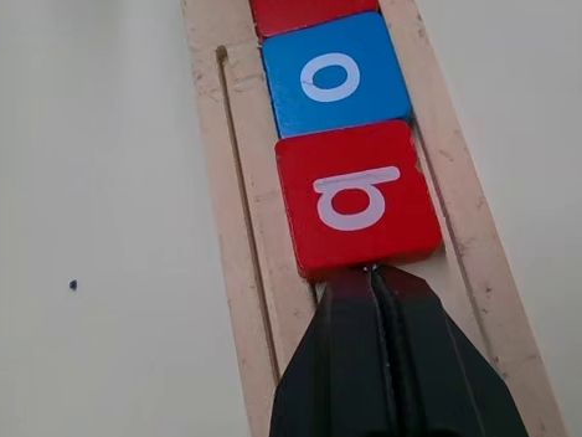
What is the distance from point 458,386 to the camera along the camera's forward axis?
6.1cm

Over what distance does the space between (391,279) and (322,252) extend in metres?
0.019

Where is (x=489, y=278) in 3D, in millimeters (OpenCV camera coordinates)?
(44, 13, 104)

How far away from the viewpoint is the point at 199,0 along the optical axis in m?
0.149

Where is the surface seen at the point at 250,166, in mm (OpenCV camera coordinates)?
(-10, -13, 128)

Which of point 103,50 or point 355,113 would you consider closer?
point 355,113

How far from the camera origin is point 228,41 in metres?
0.140

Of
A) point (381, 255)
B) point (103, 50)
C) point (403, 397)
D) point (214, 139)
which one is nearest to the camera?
point (403, 397)

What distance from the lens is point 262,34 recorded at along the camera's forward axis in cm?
13.3

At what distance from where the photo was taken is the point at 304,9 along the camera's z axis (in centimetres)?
13.4

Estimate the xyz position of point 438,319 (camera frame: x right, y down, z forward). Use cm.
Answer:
(2.2, 1.5, 7.0)

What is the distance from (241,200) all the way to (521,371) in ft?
0.249

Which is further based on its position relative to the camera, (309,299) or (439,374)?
(309,299)

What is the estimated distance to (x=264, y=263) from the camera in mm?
117

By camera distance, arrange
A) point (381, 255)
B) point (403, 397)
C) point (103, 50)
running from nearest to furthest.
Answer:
1. point (403, 397)
2. point (381, 255)
3. point (103, 50)

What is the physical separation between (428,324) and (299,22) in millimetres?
94

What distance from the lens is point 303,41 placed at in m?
0.130

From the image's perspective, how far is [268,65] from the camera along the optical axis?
128mm

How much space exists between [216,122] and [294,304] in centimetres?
5.7

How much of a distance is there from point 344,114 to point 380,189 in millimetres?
22

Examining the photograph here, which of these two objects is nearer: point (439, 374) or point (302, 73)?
point (439, 374)

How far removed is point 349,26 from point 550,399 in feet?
0.334

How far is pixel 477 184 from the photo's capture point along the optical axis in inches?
4.63
